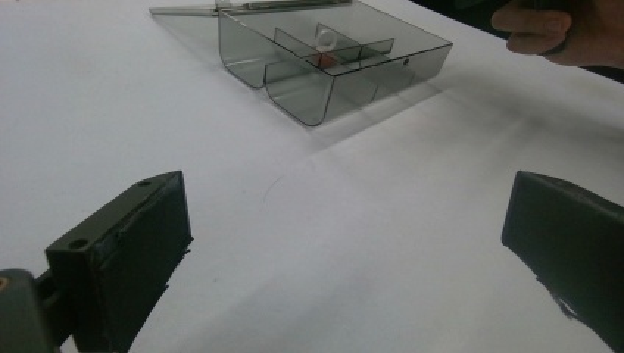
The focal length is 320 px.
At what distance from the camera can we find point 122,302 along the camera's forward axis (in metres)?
0.062

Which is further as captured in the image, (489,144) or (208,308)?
(489,144)

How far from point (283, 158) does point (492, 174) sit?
155 mm

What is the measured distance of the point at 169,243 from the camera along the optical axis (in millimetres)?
80

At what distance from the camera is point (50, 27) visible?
0.878ft

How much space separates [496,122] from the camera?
0.300m

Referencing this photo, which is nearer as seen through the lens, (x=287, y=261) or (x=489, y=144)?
(x=287, y=261)

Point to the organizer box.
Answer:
[331, 66]

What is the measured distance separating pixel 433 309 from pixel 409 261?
0.025 metres

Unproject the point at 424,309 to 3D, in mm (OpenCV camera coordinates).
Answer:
(51, 60, 143)

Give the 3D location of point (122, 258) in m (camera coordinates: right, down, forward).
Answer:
(-0.037, 0.016, 0.063)

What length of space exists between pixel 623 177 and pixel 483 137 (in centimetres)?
12.3

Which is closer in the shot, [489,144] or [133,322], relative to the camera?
[133,322]

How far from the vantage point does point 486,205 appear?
0.207m

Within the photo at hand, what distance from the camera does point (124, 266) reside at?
0.063m

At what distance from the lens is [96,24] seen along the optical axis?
0.948 ft

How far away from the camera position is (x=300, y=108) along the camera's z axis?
22.6 cm
